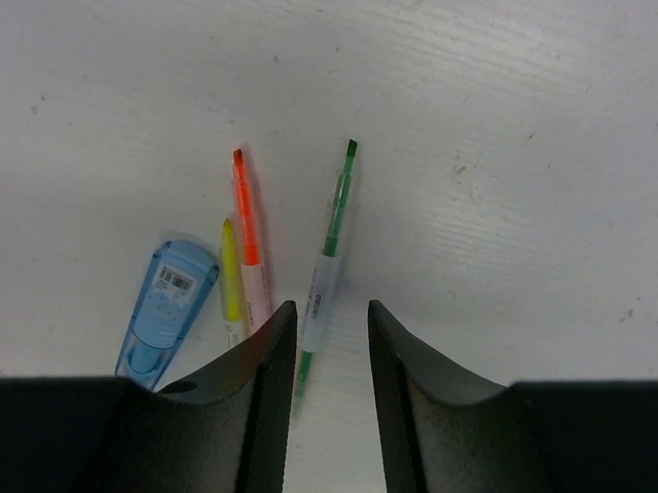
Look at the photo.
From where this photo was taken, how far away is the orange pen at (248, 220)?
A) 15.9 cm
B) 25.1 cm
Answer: A
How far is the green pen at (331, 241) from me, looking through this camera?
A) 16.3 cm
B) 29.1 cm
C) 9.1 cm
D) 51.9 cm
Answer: A
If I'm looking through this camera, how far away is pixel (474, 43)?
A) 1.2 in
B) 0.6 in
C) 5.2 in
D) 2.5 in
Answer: C
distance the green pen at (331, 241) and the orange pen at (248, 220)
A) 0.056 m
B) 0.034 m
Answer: B
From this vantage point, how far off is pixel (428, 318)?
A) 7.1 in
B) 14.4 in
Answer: A
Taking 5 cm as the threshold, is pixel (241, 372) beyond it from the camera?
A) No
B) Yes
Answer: B
